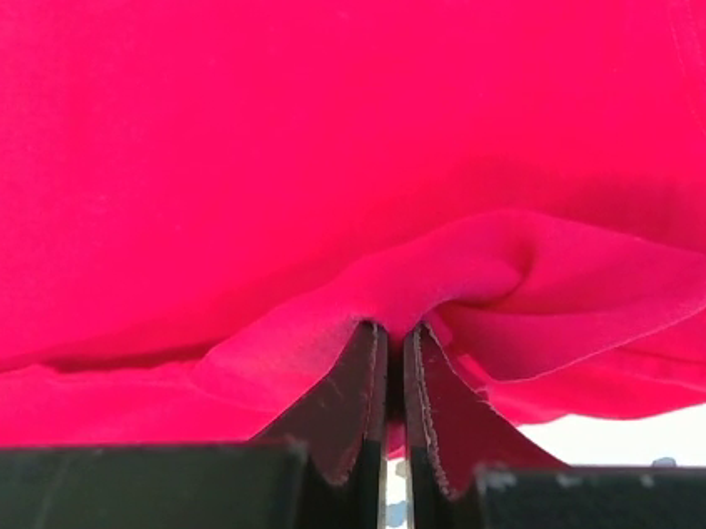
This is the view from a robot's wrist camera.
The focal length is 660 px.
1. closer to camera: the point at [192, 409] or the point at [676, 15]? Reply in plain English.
It's the point at [676, 15].
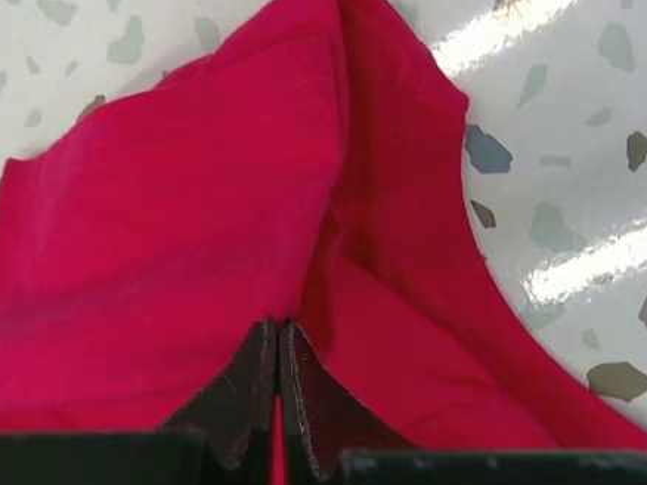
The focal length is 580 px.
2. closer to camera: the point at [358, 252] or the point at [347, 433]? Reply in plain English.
It's the point at [347, 433].
